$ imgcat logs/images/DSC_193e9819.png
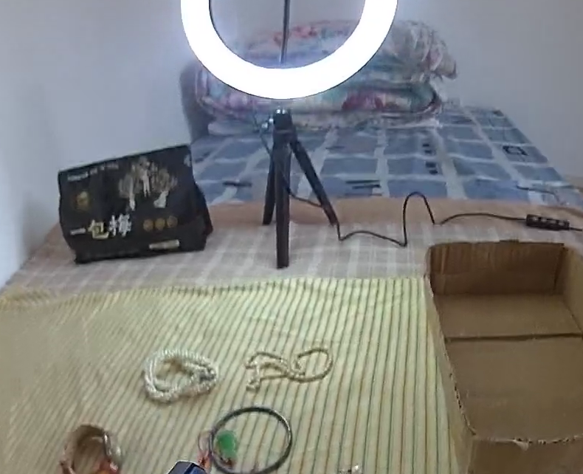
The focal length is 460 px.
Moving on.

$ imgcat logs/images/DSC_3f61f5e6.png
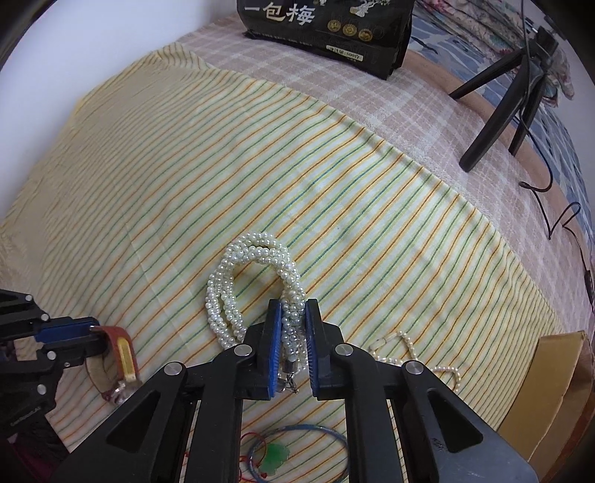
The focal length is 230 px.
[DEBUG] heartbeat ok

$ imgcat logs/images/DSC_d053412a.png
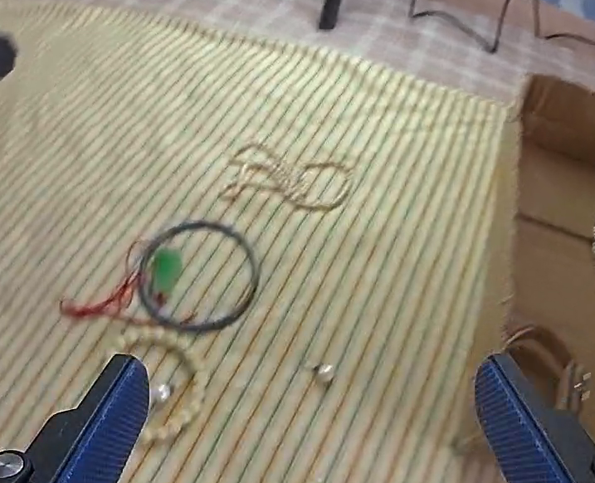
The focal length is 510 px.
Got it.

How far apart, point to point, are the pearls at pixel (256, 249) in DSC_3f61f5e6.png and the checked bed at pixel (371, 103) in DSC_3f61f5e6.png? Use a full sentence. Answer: Going straight from the pearls at pixel (256, 249) in DSC_3f61f5e6.png to the checked bed at pixel (371, 103) in DSC_3f61f5e6.png covers 17.5 centimetres.
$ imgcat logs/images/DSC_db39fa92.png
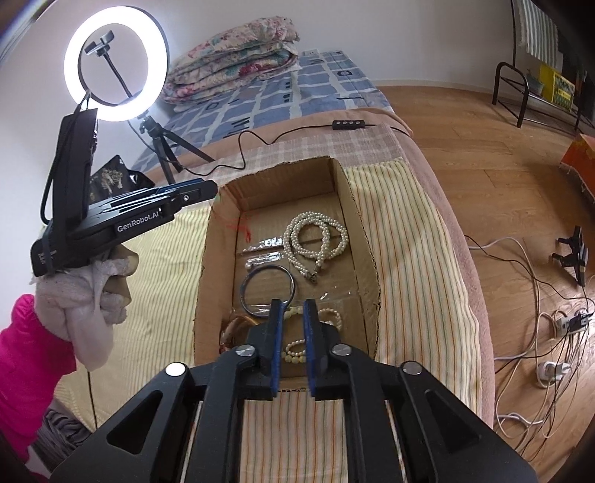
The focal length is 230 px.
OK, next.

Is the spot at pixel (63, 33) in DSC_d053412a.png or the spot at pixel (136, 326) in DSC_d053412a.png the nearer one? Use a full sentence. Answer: In the depth comparison of the spot at pixel (63, 33) in DSC_d053412a.png and the spot at pixel (136, 326) in DSC_d053412a.png, the closer one is the spot at pixel (136, 326) in DSC_d053412a.png.
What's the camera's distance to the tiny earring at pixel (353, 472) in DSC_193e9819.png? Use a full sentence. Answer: The camera is separated from the tiny earring at pixel (353, 472) in DSC_193e9819.png by 29.2 centimetres.
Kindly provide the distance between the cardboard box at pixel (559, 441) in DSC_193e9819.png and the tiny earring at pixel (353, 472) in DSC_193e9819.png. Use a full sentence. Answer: A straight line from the cardboard box at pixel (559, 441) in DSC_193e9819.png to the tiny earring at pixel (353, 472) in DSC_193e9819.png would be 14.8 centimetres long.
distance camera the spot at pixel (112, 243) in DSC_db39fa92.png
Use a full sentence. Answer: The camera is separated from the spot at pixel (112, 243) in DSC_db39fa92.png by 11.4 centimetres.
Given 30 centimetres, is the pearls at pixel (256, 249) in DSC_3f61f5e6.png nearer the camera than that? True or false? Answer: true
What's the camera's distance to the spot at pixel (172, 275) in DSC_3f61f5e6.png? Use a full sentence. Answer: From where the picture was taken, the spot at pixel (172, 275) in DSC_3f61f5e6.png is about 13.3 centimetres away.
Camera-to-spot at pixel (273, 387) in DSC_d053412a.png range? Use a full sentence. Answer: The estimated depth of the spot at pixel (273, 387) in DSC_d053412a.png from the camera is 25.5 centimetres.
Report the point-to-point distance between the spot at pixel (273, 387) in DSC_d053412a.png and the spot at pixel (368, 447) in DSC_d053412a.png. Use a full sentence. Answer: Taking depth into account, the spot at pixel (273, 387) in DSC_d053412a.png and the spot at pixel (368, 447) in DSC_d053412a.png are 5.7 centimetres apart.
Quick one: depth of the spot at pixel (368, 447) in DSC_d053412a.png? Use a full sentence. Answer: The spot at pixel (368, 447) in DSC_d053412a.png has a depth from the camera of 23.9 centimetres.
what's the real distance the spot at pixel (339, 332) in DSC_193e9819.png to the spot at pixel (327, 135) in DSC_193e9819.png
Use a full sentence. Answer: Measured point to point, the spot at pixel (339, 332) in DSC_193e9819.png and the spot at pixel (327, 135) in DSC_193e9819.png are 88.5 centimetres apart.
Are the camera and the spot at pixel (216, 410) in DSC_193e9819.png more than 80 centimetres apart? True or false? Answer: false
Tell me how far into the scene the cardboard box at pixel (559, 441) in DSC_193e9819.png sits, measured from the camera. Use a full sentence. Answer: The estimated depth of the cardboard box at pixel (559, 441) in DSC_193e9819.png from the camera is 22.0 centimetres.
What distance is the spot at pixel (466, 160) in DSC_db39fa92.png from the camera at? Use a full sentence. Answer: The distance between the lens and the spot at pixel (466, 160) in DSC_db39fa92.png is 70.4 centimetres.
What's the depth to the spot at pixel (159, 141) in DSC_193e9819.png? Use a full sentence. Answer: Measured from the camera, the spot at pixel (159, 141) in DSC_193e9819.png is 122.1 centimetres away.
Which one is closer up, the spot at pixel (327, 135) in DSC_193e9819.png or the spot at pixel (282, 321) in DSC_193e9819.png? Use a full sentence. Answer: Of the spot at pixel (327, 135) in DSC_193e9819.png and the spot at pixel (282, 321) in DSC_193e9819.png, nearest the camera position is the spot at pixel (282, 321) in DSC_193e9819.png.
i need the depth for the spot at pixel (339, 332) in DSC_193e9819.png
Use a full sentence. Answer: The spot at pixel (339, 332) in DSC_193e9819.png lies at roughly 44.3 centimetres from the camera.
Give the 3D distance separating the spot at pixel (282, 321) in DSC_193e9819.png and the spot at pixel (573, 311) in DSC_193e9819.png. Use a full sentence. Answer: In the real scene, the spot at pixel (282, 321) in DSC_193e9819.png and the spot at pixel (573, 311) in DSC_193e9819.png are separated by 30.9 centimetres, point to point.
